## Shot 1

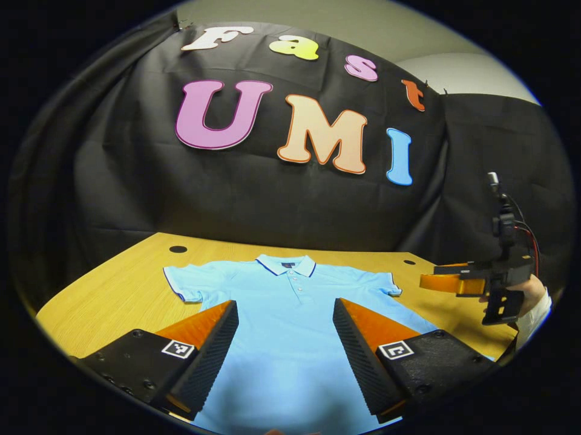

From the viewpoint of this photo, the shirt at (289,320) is 10.2 in away.
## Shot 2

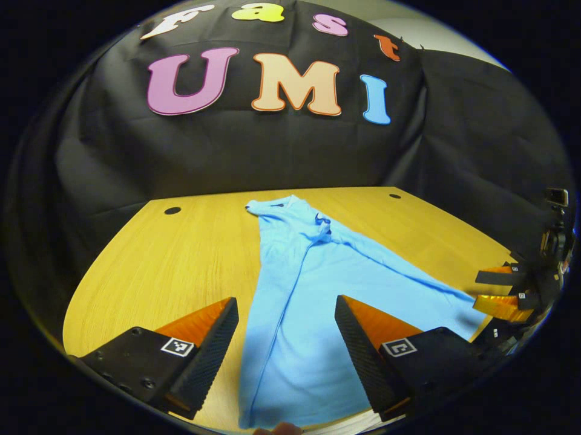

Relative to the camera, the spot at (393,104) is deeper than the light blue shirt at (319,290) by 14.5 in.
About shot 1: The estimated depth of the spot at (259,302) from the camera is 12.3 in.
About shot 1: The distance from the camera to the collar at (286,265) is 20.2 in.
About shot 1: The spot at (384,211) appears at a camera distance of 28.1 in.
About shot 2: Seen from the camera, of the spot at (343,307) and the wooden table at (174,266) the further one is the wooden table at (174,266).
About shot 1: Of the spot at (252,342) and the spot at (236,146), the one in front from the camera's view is the spot at (252,342).
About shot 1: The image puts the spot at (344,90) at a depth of 23.2 in.
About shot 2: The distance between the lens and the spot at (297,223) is 15.4 in.
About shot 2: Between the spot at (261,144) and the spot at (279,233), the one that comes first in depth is the spot at (279,233).
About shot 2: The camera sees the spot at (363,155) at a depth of 28.5 in.
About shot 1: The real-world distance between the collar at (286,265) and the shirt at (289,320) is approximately 10.0 in.
